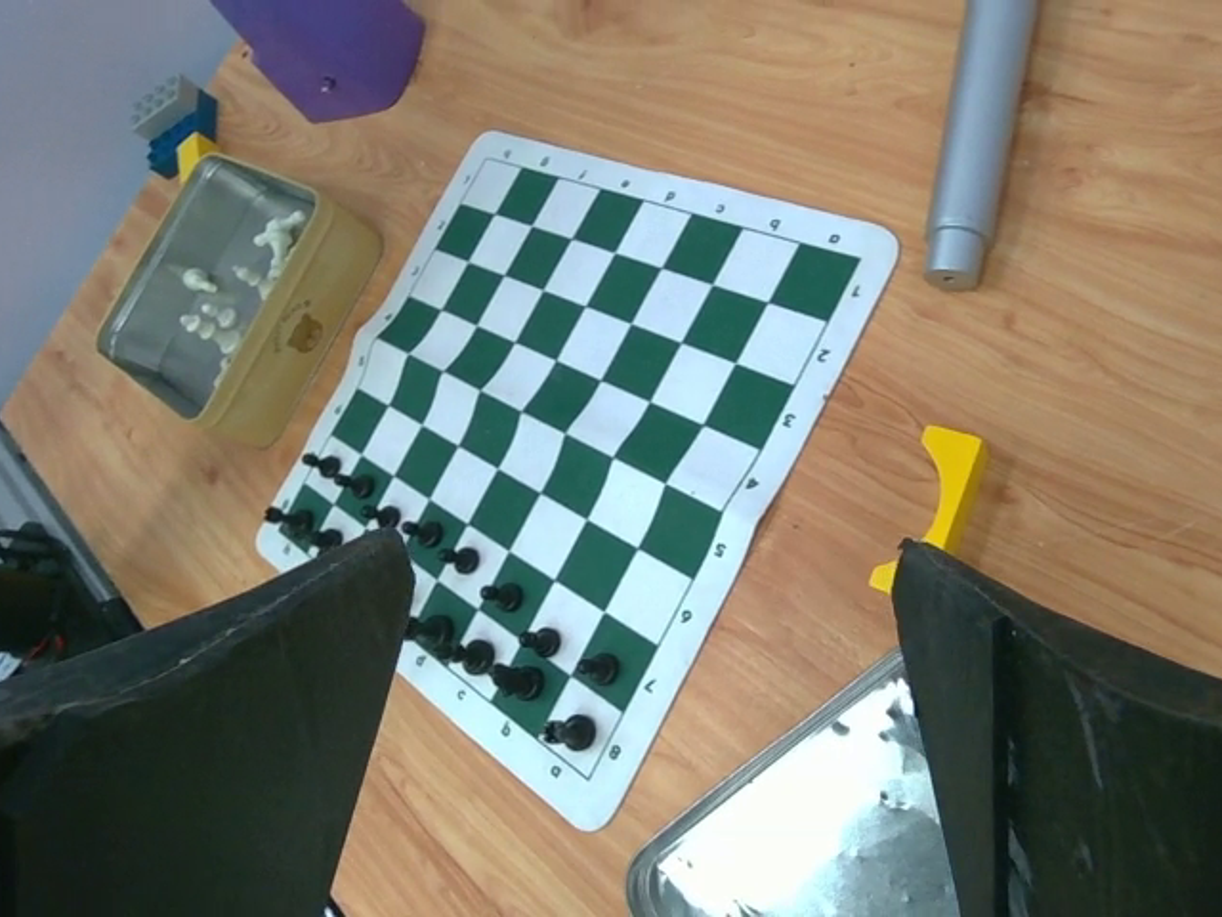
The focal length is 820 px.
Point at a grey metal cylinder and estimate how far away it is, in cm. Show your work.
Pixel: (995, 42)
Endpoints: (943, 135), (1009, 148)
Apparent span = sqrt((1009 - 943)**2 + (148 - 135)**2) = 67 px
Actual span ~ 3.1 cm
Distance = focal length * actual span / apparent span = 820 * 3.1 / 67 = 37.9 cm
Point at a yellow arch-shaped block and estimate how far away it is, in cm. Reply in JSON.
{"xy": [955, 449], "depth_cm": 34.6}
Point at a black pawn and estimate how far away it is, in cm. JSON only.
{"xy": [602, 667], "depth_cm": 40.6}
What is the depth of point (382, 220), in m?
0.606
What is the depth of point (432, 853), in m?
0.429
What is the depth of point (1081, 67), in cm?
39.8
